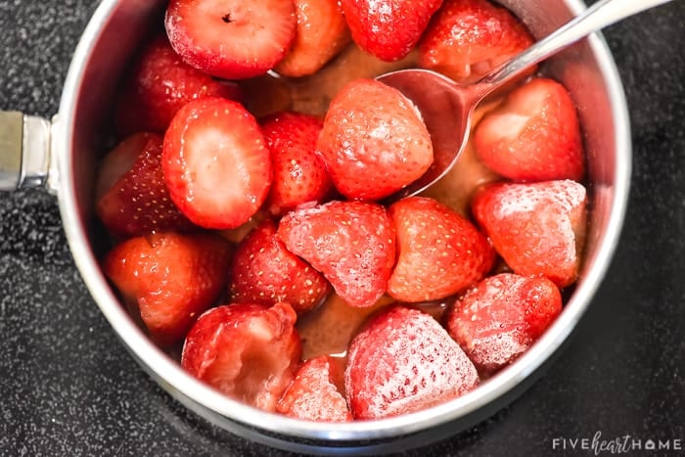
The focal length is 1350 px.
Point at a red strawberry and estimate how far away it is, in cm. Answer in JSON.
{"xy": [216, 162], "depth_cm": 38.1}
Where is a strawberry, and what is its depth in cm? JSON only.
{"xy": [404, 365], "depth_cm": 37.5}
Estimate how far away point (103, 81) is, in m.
0.391
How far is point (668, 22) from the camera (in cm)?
43.4
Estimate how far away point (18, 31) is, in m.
0.432
